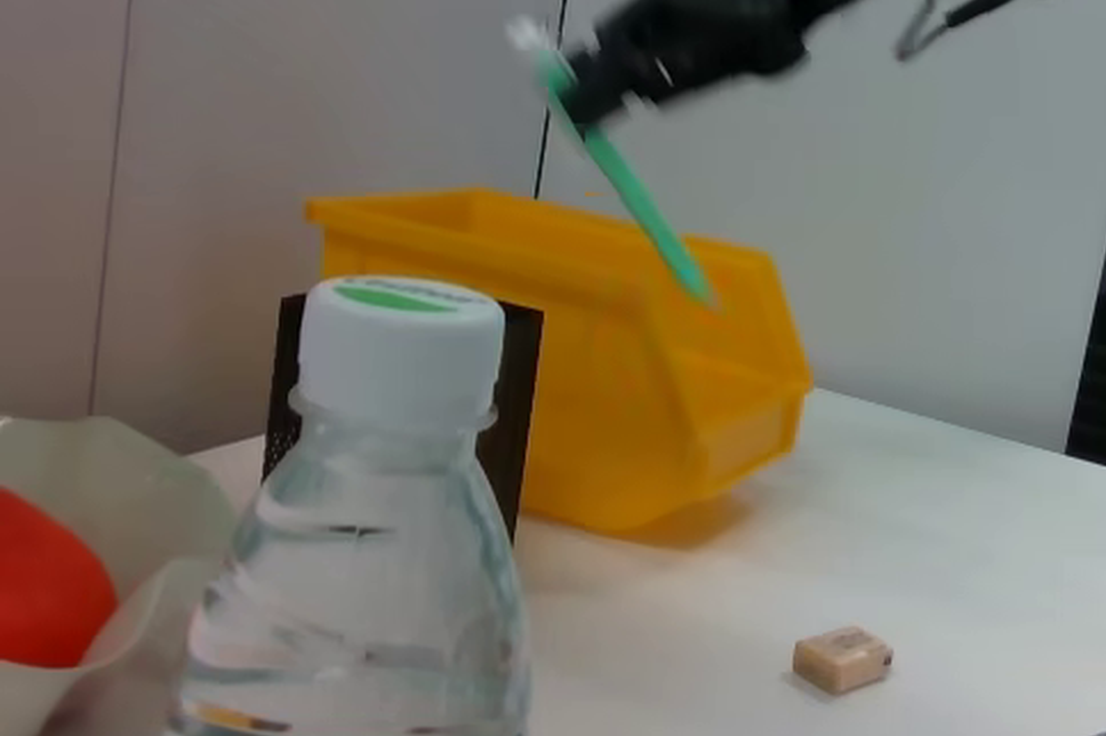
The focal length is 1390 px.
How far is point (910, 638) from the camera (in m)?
0.558
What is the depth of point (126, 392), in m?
0.665
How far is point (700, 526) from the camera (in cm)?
64.4
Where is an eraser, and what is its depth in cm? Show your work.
Pixel: (839, 661)
Opposite edges: (797, 673), (887, 648)
Span in pixels = sqrt((887 - 797)**2 + (673 - 648)**2) = 93 px
True span ~ 3.5 cm
Distance = focal length * true span / span in pixels = 1390 * 3.5 / 93 = 52.3 cm
